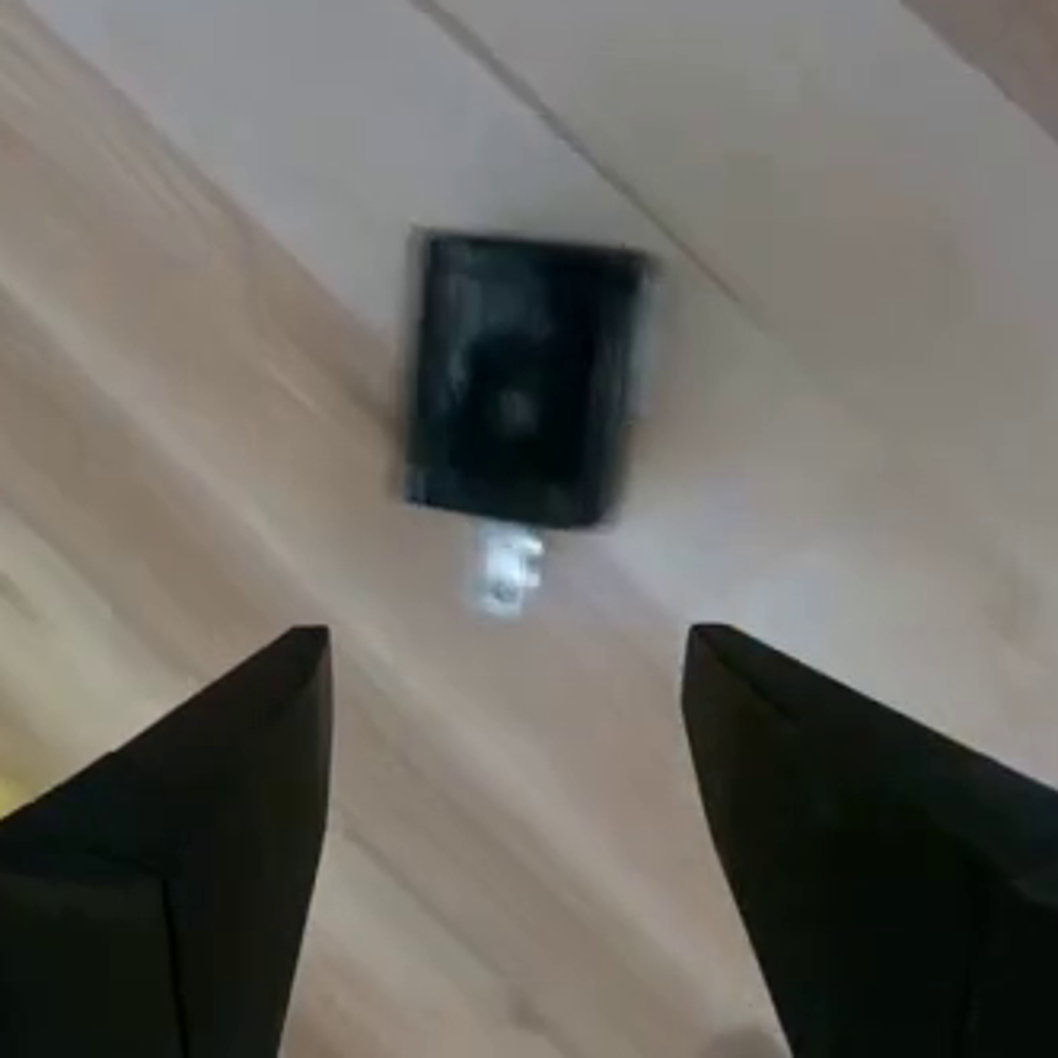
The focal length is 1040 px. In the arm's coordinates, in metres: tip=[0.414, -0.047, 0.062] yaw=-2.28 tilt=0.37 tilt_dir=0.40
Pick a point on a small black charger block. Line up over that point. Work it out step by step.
Small black charger block: at (527, 304)
Going straight down, the gripper lands at: (618, 538)
Offset right in the picture ≈ -0.008 m
Offset up in the picture ≈ 0.038 m
Picture right, in the arm's axes = (cos(yaw), sin(yaw)) = (cos(-2.28), sin(-2.28)) = (-0.651, -0.759)
Picture up, in the arm's axes = (-sin(yaw), cos(yaw)) = (0.759, -0.651)
Move = offset right · picture right + offset up · picture up = -0.008 · (-0.651, -0.759) + 0.038 · (0.759, -0.651) = (0.034, -0.019) m
Target = tip + move = (0.414, -0.047) + (0.034, -0.019) = (0.448, -0.066) m
Distance to move = √(0.034² + (-0.019)²) = 0.039 m
Lined up before the move (within 0.02 m)? 0.039 ≥ 0.02, so no
